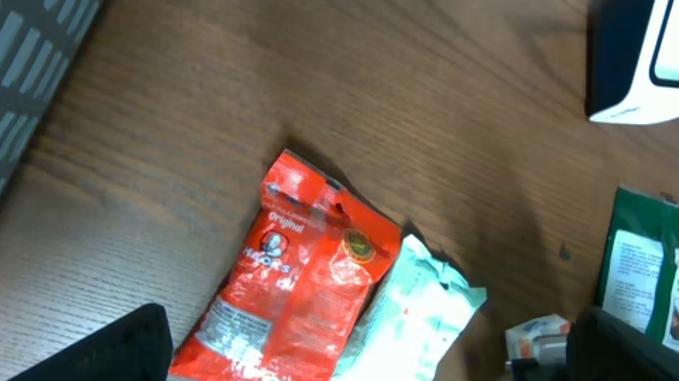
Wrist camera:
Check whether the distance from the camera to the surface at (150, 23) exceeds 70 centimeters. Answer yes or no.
No
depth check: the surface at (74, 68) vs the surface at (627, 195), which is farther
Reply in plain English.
Between the surface at (74, 68) and the surface at (627, 195), the more distant from the lens is the surface at (627, 195).
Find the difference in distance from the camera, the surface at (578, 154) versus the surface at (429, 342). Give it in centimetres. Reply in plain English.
The surface at (578, 154) is more remote from the camera than the surface at (429, 342) by 6.1 centimeters.
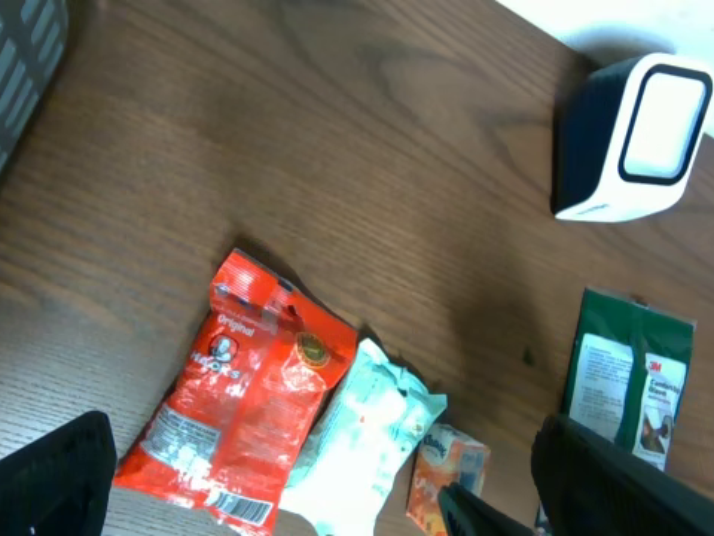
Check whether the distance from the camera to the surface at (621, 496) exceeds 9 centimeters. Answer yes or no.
No
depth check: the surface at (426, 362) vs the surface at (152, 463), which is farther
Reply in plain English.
Between the surface at (426, 362) and the surface at (152, 463), the more distant from the lens is the surface at (426, 362).
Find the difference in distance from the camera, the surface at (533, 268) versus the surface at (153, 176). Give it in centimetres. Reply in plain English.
The surface at (533, 268) is more remote from the camera than the surface at (153, 176) by 11.7 centimeters.
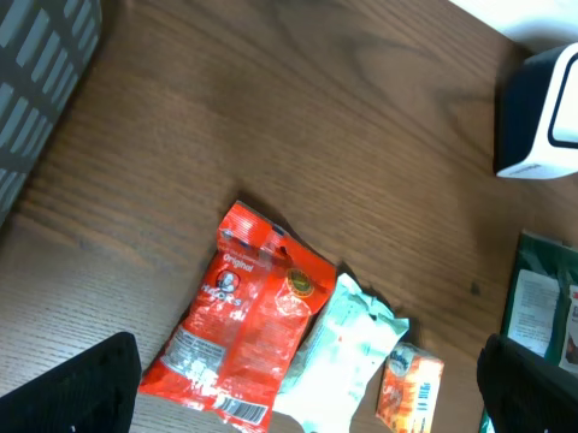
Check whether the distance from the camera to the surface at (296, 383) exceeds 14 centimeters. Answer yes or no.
Yes
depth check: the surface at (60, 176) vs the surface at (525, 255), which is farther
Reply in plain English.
Between the surface at (60, 176) and the surface at (525, 255), the more distant from the lens is the surface at (525, 255).
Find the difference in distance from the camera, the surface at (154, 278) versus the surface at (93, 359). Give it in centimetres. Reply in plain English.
The surface at (154, 278) is more remote from the camera than the surface at (93, 359) by 24.2 centimeters.
